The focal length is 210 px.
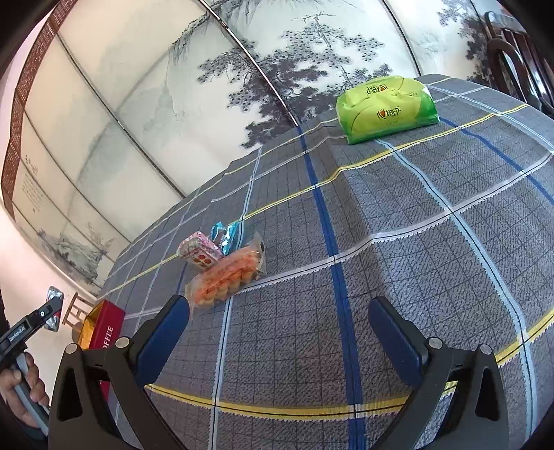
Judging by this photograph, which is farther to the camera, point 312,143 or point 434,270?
point 312,143

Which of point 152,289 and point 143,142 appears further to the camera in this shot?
point 143,142

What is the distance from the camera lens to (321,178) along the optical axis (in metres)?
0.25

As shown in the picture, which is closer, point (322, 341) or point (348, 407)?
point (348, 407)

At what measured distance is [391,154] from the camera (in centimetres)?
20.2

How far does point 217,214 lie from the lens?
0.35m

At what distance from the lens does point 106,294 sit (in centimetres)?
52.0

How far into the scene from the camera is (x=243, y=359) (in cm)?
14.1

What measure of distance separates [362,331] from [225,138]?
66.9 centimetres

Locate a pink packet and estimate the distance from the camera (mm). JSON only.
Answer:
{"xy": [200, 252], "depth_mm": 212}

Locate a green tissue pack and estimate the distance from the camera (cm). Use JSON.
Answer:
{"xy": [384, 108], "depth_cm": 20.7}

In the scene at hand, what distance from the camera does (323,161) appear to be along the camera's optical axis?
270mm

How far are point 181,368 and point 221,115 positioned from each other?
649 mm

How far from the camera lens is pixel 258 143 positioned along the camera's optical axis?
25.05 inches

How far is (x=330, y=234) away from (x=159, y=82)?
703mm

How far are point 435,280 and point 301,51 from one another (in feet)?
2.10

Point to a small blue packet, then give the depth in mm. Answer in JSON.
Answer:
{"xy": [227, 235], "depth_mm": 249}

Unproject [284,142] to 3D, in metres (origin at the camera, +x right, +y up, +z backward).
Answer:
(0.014, 0.200, -0.431)

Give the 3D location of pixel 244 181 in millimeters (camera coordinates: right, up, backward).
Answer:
(-63, 98, -386)

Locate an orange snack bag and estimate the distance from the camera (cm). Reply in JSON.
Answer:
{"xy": [224, 277], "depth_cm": 19.2}

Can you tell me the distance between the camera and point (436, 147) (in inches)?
6.66
